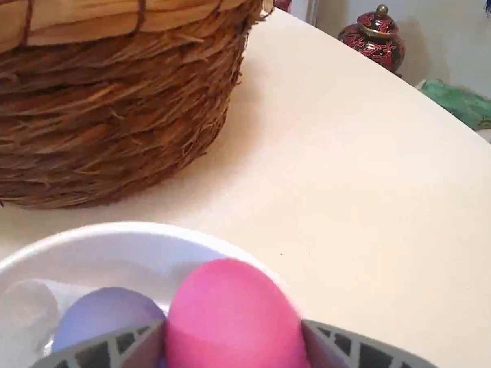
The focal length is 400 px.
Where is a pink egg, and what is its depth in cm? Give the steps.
Pixel: (235, 352)
Edge pixels: (166, 360), (302, 336)
Size in pixels = √((302 − 166)² + (360 − 336)²) = 138 px
Actual size ≈ 4.0 cm
Distance from the camera = focal length × actual size ÷ size in pixels = 400 × 4.0 ÷ 138 = 11.6 cm
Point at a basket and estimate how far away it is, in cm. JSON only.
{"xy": [62, 83], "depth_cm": 14.7}
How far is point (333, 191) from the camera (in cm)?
24.1
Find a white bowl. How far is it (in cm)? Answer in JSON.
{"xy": [145, 257], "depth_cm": 15.2}
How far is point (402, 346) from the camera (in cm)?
17.9
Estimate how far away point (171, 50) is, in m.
0.160
